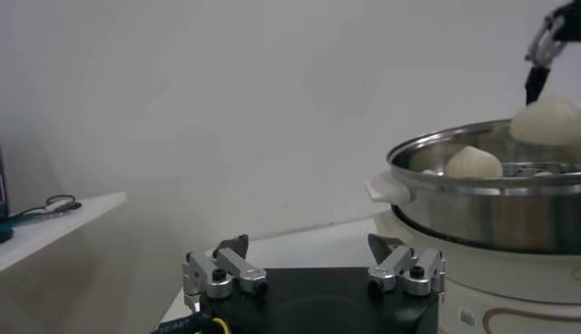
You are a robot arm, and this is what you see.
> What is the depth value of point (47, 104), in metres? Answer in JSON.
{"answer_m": 0.70}
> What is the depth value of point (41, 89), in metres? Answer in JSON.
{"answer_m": 0.69}
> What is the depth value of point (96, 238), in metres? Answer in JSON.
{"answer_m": 0.79}
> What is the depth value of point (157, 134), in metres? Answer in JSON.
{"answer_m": 0.72}
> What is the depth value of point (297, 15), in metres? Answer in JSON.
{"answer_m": 0.65}
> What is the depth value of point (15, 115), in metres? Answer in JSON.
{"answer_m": 0.71}
